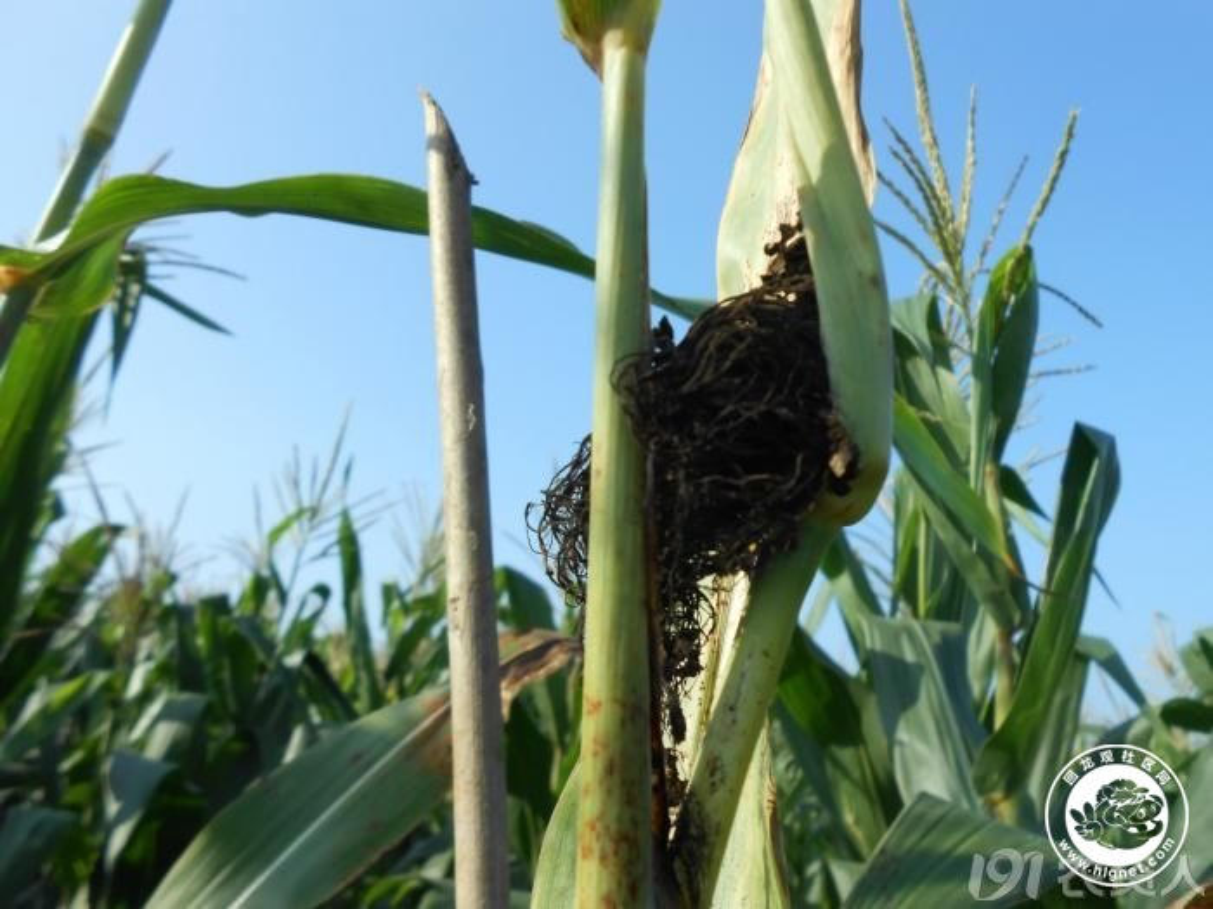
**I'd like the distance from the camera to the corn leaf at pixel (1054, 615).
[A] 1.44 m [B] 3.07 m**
A

